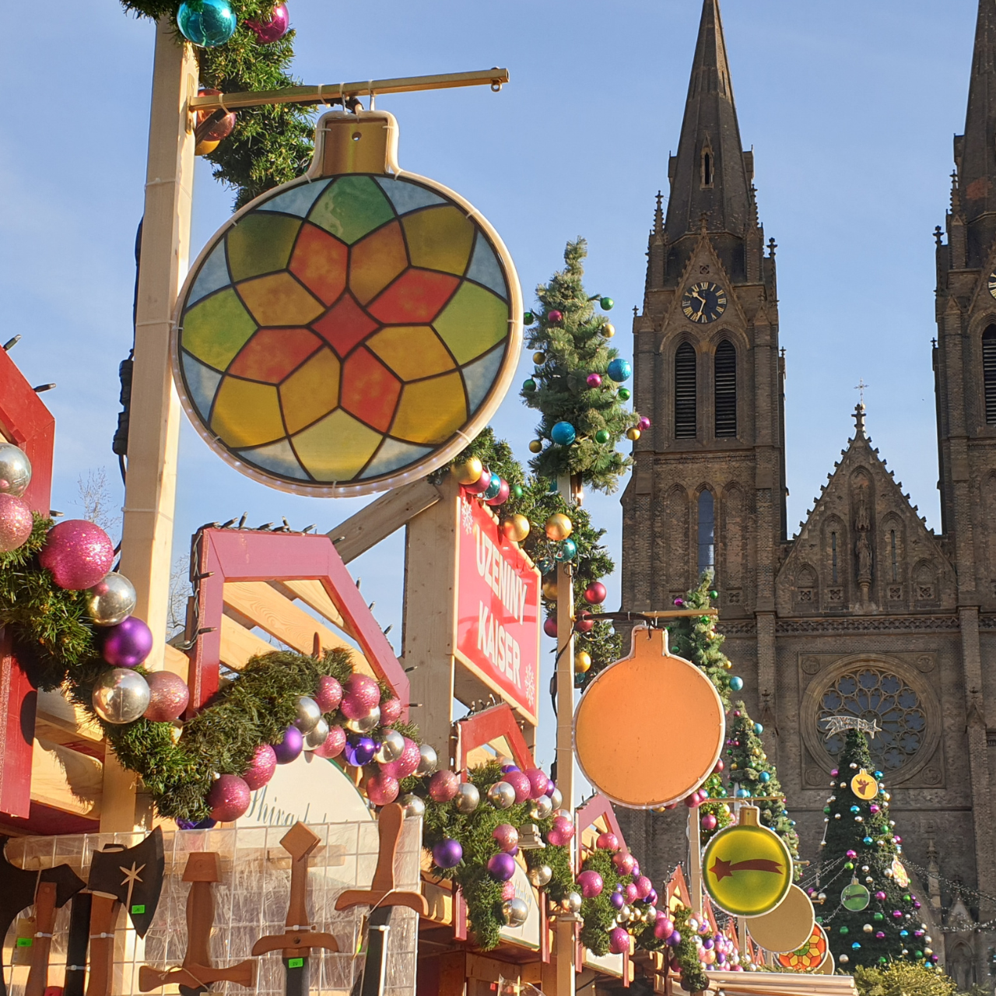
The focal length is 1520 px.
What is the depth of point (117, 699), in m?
4.824
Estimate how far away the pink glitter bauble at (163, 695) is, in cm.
511.7
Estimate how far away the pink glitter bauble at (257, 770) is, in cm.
563.3
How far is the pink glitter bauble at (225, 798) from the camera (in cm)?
539.5
